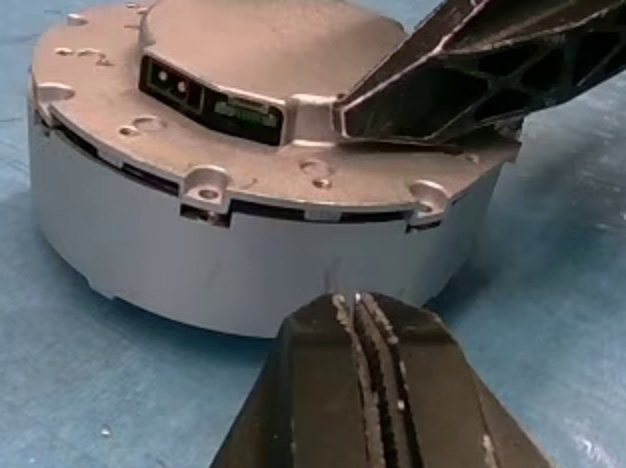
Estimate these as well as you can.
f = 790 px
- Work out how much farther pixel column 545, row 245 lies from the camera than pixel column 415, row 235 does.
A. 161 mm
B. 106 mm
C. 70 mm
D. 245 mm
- C. 70 mm
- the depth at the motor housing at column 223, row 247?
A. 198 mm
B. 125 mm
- B. 125 mm
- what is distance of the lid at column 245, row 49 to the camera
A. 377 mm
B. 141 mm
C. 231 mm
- B. 141 mm
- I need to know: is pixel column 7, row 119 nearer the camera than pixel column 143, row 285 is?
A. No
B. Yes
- A. No
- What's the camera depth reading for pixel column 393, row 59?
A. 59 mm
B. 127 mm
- B. 127 mm
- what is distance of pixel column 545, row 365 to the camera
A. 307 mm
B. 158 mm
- B. 158 mm
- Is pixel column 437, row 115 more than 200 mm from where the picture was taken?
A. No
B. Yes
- A. No
